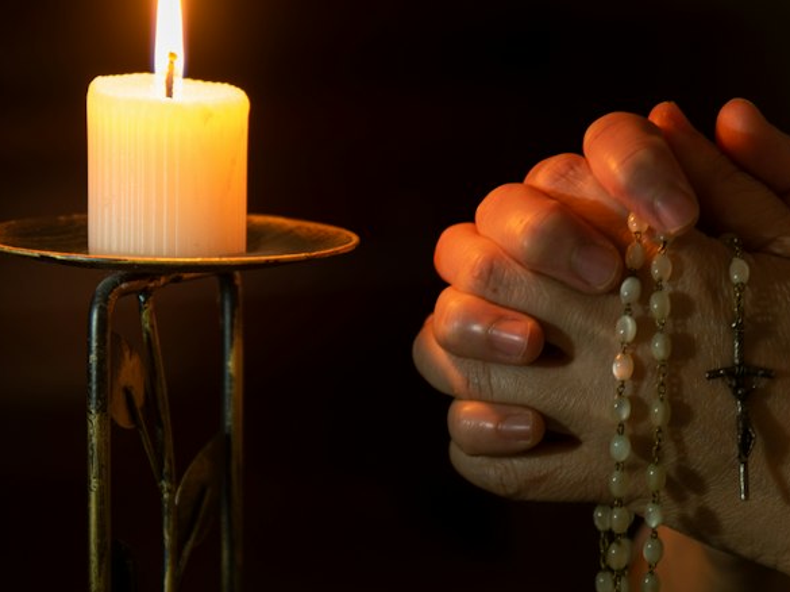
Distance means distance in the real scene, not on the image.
> Point column 223, row 198 from point column 567, row 454, distance? Tell me briefly.
107 mm
> Give an estimate of the distance between the metal candle holder at column 100, row 587 and the strand of rosary beads at column 613, row 510. Tell me briefly.
Roughly 124 mm in a straight line.
> How far away does the metal crucifix sit from the point where this was shot? Tell me briefly.
About 623 mm from the camera.
> Say the depth of the metal candle holder. Tell me briefly.
Somewhere near 616 mm.
> depth of point column 223, row 198
Tell me briefly.
Looks like 604 mm.
